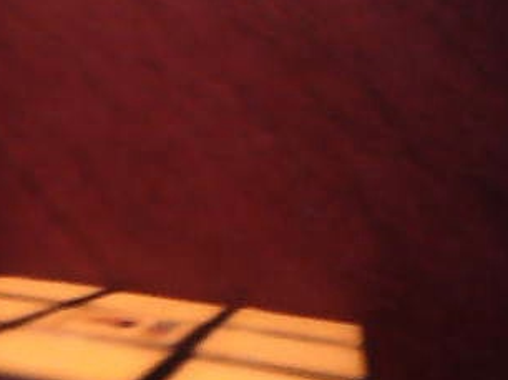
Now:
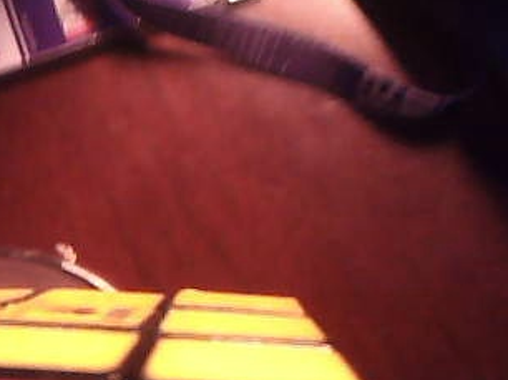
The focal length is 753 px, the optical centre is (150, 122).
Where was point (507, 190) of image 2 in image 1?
out of view
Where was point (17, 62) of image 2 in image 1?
out of view
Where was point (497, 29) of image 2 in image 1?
out of view
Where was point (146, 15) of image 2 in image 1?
out of view
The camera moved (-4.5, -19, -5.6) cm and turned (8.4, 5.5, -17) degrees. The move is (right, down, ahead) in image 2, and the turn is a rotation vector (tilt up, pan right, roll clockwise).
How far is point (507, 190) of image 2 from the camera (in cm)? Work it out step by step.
Match in image 1: out of view, so can't triangulate
Depth ~ 22.8 cm
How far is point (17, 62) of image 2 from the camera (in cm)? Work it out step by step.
Match in image 1: out of view, so can't triangulate
Depth ~ 25.1 cm
